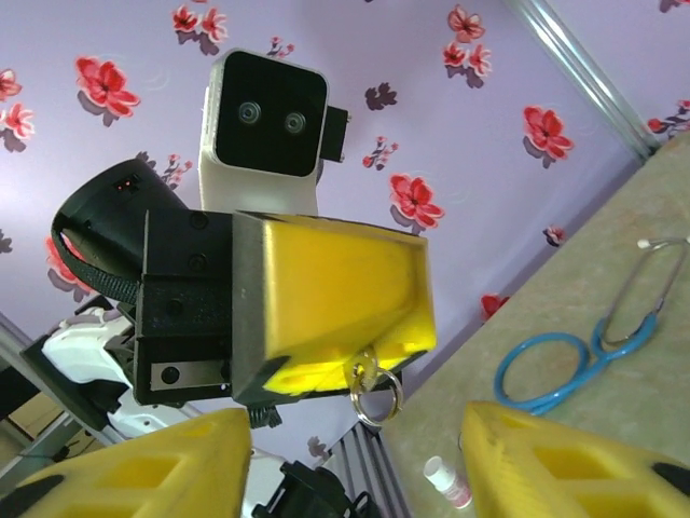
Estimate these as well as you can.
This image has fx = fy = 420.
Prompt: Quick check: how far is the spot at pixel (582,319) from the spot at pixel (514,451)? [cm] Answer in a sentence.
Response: Going straight from the spot at pixel (582,319) to the spot at pixel (514,451) covers 52.4 cm.

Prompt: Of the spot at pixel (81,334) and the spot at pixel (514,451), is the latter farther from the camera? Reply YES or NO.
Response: NO

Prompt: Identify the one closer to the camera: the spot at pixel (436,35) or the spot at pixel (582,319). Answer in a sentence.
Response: Of the spot at pixel (436,35) and the spot at pixel (582,319), the shallower in depth is the spot at pixel (582,319).

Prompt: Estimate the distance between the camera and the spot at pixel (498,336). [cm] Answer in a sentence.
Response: The spot at pixel (498,336) lies at roughly 63.9 cm from the camera.

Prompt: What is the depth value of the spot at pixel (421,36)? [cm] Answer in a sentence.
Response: The estimated depth of the spot at pixel (421,36) from the camera is 74.0 cm.

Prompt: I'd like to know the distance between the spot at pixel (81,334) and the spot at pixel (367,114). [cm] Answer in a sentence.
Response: distance from the spot at pixel (81,334) to the spot at pixel (367,114) is roughly 56.1 cm

